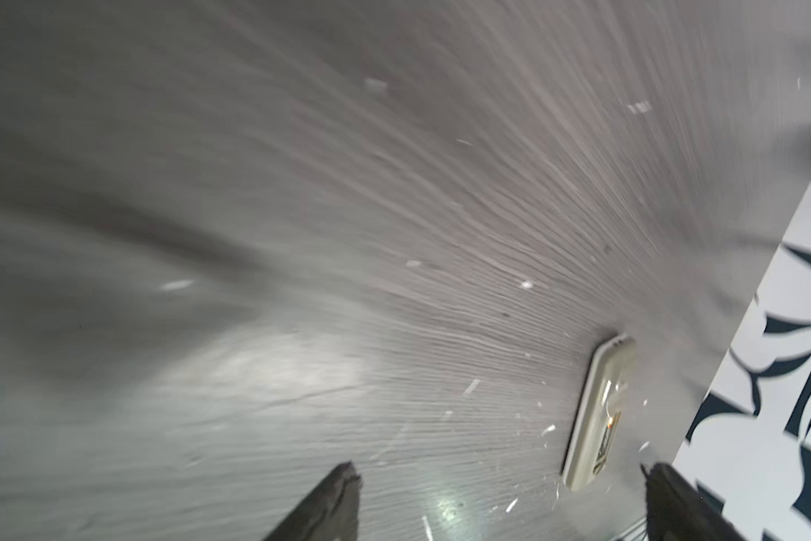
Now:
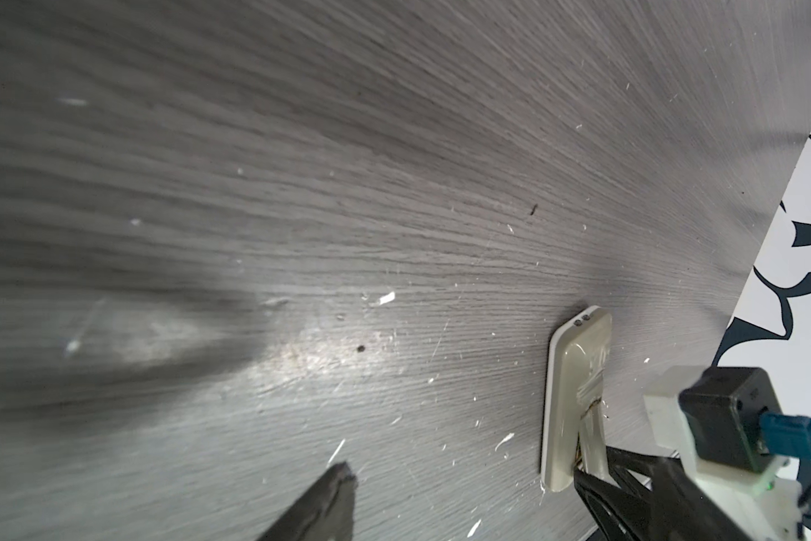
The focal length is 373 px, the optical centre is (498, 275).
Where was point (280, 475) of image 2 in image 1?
[443, 390]
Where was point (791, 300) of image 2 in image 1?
[760, 381]
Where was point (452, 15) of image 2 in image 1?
[597, 125]
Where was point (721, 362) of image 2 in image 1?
[695, 431]
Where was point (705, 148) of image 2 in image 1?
[708, 234]
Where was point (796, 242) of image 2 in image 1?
[766, 331]
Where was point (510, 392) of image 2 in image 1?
[561, 388]
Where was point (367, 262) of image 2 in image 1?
[524, 258]
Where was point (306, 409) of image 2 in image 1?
[469, 348]
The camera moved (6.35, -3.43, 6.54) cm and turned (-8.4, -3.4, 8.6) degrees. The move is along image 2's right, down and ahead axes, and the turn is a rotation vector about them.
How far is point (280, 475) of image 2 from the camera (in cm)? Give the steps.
Same point in image 1: (443, 390)
Lens distortion: small, but non-square pixels can throw off triangulation
Depth ≈ 12.4 cm
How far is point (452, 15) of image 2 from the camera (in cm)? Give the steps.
Same point in image 1: (597, 125)
Lens distortion: small, but non-square pixels can throw off triangulation
Depth ≈ 11.3 cm
